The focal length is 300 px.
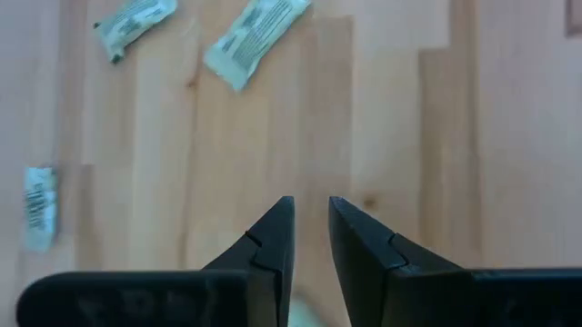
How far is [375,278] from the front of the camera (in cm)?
6.3

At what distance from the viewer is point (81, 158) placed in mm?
193

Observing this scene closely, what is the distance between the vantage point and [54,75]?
0.204 m

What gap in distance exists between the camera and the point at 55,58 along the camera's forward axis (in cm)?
20.5

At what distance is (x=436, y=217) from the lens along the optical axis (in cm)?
13.1

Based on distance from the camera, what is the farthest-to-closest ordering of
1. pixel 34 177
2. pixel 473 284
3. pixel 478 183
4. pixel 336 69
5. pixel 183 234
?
pixel 34 177, pixel 183 234, pixel 336 69, pixel 478 183, pixel 473 284

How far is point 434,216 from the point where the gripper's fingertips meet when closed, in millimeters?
58

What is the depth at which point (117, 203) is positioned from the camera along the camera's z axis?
0.599 feet

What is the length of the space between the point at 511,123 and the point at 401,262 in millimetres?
103

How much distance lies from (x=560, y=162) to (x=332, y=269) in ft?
0.347

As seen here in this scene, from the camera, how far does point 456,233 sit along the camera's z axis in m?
0.128

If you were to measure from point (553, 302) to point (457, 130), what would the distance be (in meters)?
0.108

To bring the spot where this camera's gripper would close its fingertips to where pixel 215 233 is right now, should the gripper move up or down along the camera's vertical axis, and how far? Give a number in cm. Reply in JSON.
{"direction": "down", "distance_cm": 2.1}

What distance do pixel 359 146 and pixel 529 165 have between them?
70 millimetres

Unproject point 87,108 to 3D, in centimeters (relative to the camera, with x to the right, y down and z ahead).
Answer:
(-13.3, -3.5, 19.4)

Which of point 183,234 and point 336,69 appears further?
point 183,234

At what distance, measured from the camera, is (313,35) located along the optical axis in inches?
5.97

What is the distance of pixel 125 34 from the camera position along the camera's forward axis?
0.581ft

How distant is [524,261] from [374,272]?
9.8 centimetres

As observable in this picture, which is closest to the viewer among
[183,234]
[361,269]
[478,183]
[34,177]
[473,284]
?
[473,284]

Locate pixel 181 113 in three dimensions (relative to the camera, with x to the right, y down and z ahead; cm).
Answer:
(-6.3, -2.9, 17.2)

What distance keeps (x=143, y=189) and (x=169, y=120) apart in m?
0.045

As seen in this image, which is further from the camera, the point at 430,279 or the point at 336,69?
the point at 336,69

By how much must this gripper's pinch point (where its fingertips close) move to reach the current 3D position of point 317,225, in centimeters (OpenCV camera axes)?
(0.4, 1.3, 3.7)

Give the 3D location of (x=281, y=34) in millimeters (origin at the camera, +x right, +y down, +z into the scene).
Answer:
(-4, -67, 156)

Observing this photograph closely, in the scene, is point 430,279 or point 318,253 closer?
point 430,279

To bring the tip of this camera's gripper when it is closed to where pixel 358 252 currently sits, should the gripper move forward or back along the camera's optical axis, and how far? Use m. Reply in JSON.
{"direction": "back", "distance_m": 0.037}
